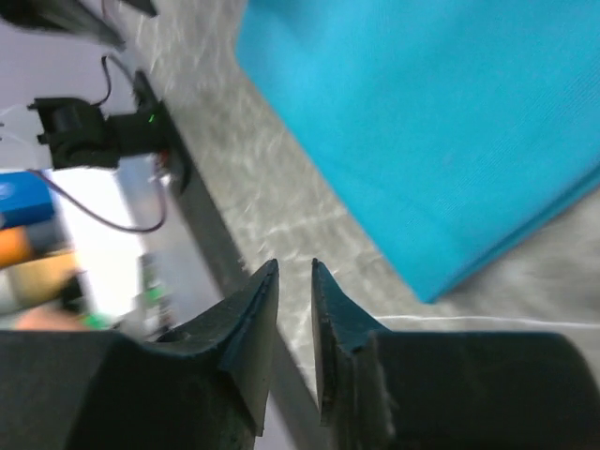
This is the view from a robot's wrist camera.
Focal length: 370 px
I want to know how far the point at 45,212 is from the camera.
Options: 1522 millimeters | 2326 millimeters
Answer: 2326 millimeters
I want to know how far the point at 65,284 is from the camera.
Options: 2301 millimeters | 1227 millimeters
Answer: 2301 millimeters
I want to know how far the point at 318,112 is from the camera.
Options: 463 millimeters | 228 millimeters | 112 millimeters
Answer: 228 millimeters
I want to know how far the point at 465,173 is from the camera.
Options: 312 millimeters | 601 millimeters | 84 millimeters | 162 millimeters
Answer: 162 millimeters
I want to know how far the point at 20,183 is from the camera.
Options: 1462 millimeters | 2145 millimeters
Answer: 2145 millimeters
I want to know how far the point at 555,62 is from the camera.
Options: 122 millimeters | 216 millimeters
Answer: 122 millimeters
